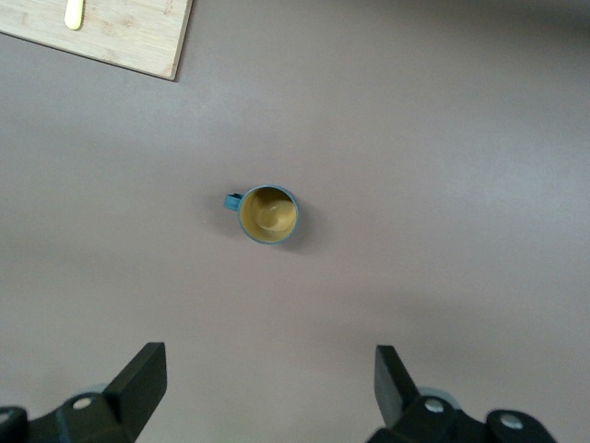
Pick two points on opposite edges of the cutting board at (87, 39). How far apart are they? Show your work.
Actual size ~ 24.8 cm
Edge pixels: (26, 39), (182, 39)
Size in pixels = 182 - 26 = 156 px
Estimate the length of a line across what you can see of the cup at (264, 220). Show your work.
Actual size ~ 9.0 cm
Edge pixels: (255, 188), (271, 244)
Size in pixels = sqrt((271 - 255)**2 + (244 - 188)**2) = 58 px
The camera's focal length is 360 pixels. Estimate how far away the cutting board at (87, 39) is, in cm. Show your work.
Depth = focal length * actual size / size in pixels = 360 * 24.8 / 156 = 57.2 cm
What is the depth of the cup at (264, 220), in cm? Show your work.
Depth = focal length * actual size / size in pixels = 360 * 9.0 / 58 = 55.9 cm
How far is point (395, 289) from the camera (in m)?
0.60
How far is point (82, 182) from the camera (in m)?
0.59
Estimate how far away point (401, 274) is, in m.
0.59
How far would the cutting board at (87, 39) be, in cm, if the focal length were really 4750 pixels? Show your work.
Depth = focal length * actual size / size in pixels = 4750 * 24.8 / 156 = 755.1 cm
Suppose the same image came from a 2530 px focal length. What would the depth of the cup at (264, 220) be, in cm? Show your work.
Depth = focal length * actual size / size in pixels = 2530 * 9.0 / 58 = 392.6 cm
